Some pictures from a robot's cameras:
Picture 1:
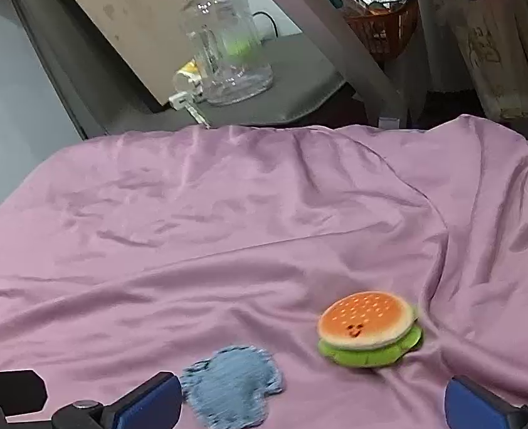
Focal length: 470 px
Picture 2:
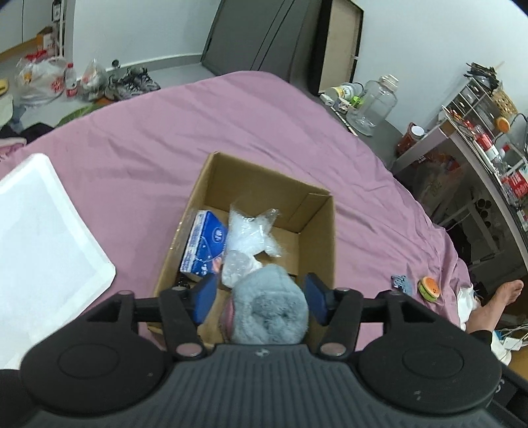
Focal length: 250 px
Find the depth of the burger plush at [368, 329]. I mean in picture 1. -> 10.0 inches.
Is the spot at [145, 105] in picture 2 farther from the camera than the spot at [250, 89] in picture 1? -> No.
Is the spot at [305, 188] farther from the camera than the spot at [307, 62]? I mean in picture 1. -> No.
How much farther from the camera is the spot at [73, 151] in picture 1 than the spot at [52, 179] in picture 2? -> 18.9 inches.
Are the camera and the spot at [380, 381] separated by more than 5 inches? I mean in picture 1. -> Yes.
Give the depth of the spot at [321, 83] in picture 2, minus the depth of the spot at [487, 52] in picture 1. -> 4.2 inches.
